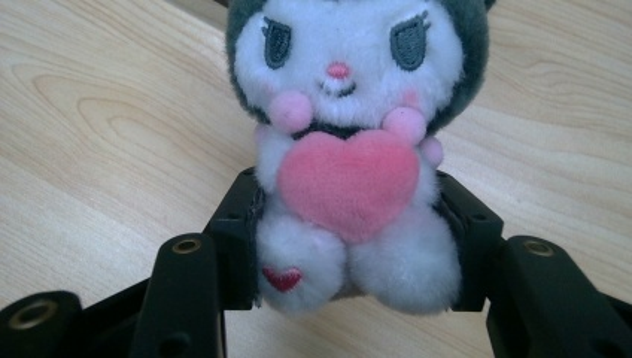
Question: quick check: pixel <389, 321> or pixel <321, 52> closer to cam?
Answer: Pixel <321, 52>.

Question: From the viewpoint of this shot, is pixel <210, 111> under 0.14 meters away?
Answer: Nope.

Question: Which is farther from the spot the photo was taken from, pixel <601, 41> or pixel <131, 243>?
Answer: Pixel <601, 41>.

